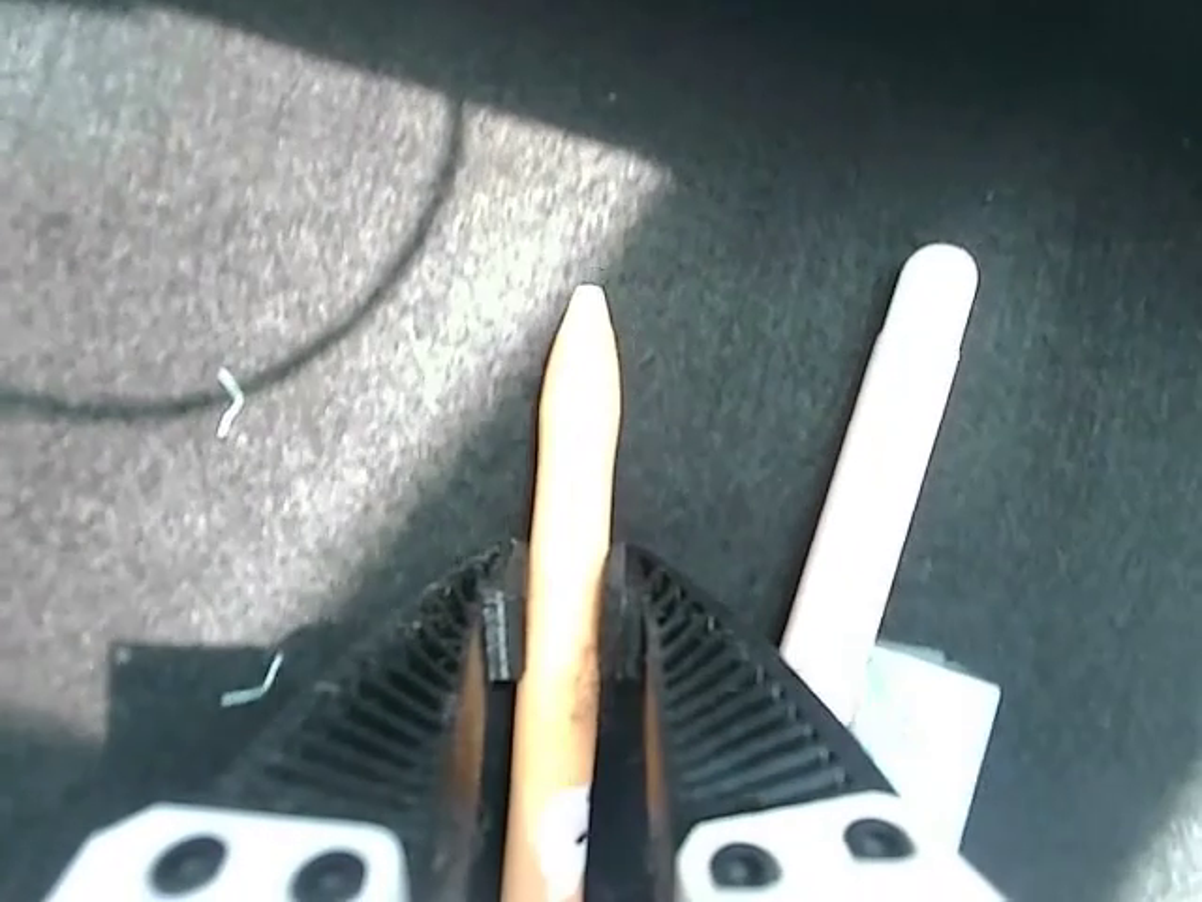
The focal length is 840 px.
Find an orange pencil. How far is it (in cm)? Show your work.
Pixel: (579, 433)
Opposite edges: (527, 591), (601, 597)
Size in pixels = sqrt((601 - 527)^2 + (597 - 591)^2) = 74 px
Real size: about 1.1 cm
Depth = focal length * real size / size in pixels = 840 * 1.1 / 74 = 12.5 cm
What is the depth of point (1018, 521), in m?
0.145
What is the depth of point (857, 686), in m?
0.131
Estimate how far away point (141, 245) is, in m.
0.130
